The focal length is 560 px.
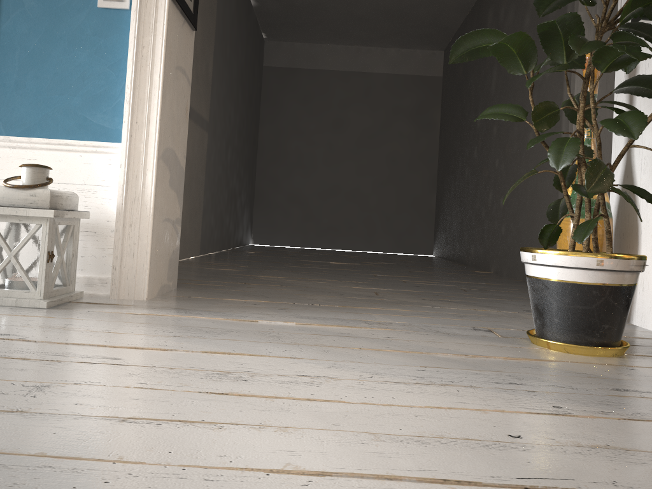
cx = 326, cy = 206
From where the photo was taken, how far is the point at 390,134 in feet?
27.0

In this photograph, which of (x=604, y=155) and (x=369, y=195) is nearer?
(x=604, y=155)

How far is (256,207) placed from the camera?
26.9 feet

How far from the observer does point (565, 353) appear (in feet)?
5.34

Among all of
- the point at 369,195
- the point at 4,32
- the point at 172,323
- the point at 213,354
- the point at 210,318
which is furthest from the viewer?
the point at 369,195

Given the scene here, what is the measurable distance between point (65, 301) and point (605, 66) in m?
1.89

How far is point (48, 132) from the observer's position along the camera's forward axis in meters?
2.20

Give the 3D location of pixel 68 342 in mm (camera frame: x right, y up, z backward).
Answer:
(-630, -333, -1378)

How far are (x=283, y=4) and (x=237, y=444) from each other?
22.0 ft

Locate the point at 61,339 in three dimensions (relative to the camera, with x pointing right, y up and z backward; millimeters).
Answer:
(-659, -332, -1404)

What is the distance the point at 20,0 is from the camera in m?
2.22

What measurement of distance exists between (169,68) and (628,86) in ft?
5.42

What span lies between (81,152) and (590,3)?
1.89 m

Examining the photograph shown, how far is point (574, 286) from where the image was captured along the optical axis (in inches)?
63.5

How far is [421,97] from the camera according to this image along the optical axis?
8.24 meters

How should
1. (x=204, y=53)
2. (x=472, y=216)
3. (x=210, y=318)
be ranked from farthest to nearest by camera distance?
(x=472, y=216), (x=204, y=53), (x=210, y=318)

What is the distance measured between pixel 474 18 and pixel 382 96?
2047mm

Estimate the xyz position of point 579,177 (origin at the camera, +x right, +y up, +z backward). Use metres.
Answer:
(0.81, 0.09, -1.80)

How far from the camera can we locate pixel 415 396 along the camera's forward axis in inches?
43.5

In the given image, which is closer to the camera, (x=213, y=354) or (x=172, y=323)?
(x=213, y=354)

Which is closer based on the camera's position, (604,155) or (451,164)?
(604,155)

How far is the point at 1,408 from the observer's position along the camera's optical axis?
0.91 m

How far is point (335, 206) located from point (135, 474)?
7.51 m
